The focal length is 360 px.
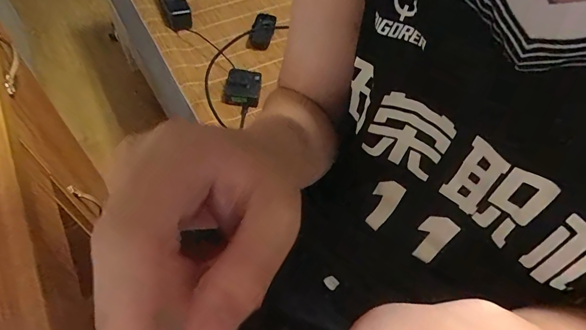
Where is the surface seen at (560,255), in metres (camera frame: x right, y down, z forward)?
(0.176, 0.060, 0.238)

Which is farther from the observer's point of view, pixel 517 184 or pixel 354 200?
pixel 354 200

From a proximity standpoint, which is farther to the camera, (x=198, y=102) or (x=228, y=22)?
(x=228, y=22)

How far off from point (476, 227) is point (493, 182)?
4.8 cm

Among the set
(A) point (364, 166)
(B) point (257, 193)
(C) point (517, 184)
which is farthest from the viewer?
(A) point (364, 166)

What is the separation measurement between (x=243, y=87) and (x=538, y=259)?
0.638 m

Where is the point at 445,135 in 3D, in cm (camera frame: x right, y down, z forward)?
(11.9, -2.3, 28.2)

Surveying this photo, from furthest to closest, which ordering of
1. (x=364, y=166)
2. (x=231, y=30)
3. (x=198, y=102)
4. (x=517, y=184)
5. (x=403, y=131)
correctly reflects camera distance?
(x=231, y=30), (x=198, y=102), (x=364, y=166), (x=403, y=131), (x=517, y=184)

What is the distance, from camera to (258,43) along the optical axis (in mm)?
876

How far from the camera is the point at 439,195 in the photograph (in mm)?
311

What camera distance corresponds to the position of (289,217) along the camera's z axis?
15.1cm

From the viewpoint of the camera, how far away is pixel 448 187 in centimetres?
30.2

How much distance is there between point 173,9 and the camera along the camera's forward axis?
881mm

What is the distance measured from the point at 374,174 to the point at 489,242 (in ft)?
0.365

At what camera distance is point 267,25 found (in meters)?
0.902

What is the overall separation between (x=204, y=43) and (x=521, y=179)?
2.618 feet

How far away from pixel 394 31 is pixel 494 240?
17.6cm

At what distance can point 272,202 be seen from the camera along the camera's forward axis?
0.491 ft

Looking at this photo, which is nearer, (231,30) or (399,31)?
(399,31)

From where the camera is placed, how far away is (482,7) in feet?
0.700

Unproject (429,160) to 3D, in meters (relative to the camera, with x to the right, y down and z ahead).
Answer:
(0.115, -0.004, 0.305)

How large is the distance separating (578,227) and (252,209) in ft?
0.700

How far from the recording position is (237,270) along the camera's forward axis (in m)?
0.122
